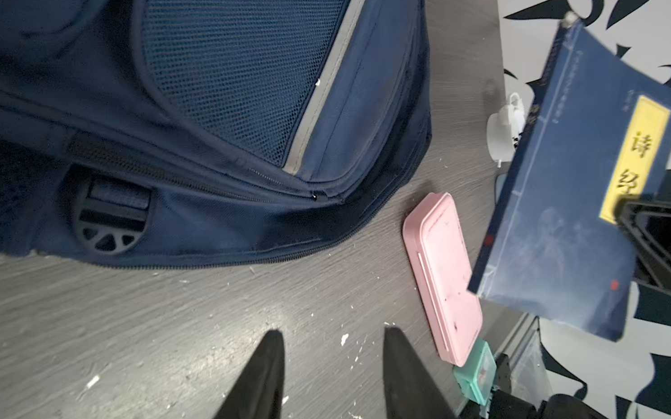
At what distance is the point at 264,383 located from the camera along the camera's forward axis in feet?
0.237

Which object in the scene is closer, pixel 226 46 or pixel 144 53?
pixel 144 53

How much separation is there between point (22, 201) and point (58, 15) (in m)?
0.071

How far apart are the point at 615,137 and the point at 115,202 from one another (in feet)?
1.030

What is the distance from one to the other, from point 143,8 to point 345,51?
4.69 inches

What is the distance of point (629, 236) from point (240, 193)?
27.6 centimetres

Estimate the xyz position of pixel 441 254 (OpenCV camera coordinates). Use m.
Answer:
(0.127, 0.048, 0.371)

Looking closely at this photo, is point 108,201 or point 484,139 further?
point 484,139

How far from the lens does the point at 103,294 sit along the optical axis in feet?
0.564

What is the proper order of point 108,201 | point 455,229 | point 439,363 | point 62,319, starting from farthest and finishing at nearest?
point 439,363 > point 455,229 > point 62,319 > point 108,201

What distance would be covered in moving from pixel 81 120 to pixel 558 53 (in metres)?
0.265

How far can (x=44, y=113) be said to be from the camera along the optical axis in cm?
11.5

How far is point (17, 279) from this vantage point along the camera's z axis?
148 mm

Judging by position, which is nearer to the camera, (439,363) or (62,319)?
(62,319)

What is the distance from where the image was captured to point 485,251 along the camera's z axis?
20.1cm

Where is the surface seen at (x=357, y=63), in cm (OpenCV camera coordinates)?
(1.6, -9.8, 20.7)

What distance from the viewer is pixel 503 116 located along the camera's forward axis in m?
0.512

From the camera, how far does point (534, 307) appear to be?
21.5 cm

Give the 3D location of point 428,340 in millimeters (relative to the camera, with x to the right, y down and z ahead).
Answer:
(119, 154, 407)

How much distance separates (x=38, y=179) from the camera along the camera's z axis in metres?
0.124

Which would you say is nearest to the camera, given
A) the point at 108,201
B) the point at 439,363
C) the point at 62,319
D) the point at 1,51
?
the point at 1,51

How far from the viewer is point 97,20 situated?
0.122 meters

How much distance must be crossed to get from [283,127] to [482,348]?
0.430 m
